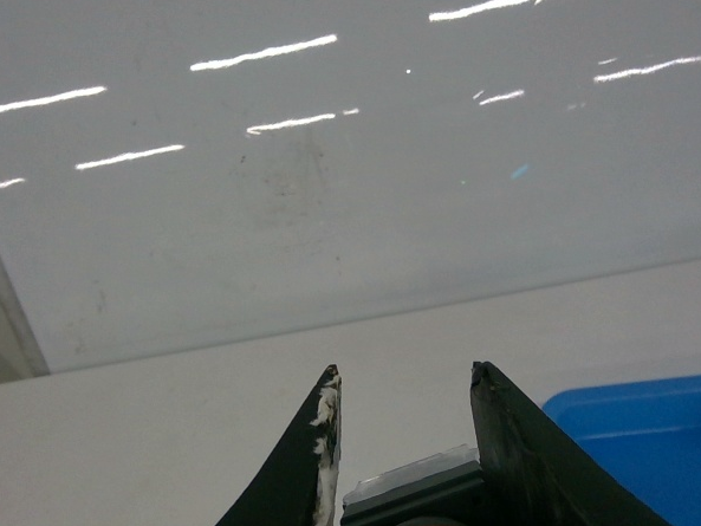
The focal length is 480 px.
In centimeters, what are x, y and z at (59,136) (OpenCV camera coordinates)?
(-29.0, -12.6, 48.4)

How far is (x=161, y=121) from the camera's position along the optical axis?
1.553 feet

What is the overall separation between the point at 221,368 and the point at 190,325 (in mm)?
79

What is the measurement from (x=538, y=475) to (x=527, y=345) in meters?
0.39

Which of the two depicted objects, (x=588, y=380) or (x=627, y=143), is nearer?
(x=588, y=380)

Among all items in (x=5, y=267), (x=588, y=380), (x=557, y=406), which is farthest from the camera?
(x=5, y=267)

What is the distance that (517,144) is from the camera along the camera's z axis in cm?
46.4

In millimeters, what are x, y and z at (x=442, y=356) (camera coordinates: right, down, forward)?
(87, 88, 441)

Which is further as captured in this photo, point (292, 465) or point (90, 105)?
point (90, 105)

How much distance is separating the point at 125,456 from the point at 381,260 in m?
0.31

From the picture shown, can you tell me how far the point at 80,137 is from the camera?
0.48 m

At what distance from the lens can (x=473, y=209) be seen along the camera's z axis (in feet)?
1.59

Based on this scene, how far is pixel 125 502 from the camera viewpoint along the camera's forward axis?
1.282 feet

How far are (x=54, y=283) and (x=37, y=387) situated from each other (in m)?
0.12

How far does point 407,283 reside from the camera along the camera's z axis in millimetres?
516

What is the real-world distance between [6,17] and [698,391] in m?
0.66

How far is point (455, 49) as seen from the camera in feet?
1.44

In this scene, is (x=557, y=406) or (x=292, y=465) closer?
(x=292, y=465)

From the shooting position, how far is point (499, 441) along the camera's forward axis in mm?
81

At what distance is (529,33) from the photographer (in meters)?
0.43

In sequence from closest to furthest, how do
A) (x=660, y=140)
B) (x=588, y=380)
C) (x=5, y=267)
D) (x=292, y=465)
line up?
1. (x=292, y=465)
2. (x=588, y=380)
3. (x=660, y=140)
4. (x=5, y=267)

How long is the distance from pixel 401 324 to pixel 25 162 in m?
0.42

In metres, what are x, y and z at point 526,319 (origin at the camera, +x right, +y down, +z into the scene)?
(0.173, 0.056, 0.456)
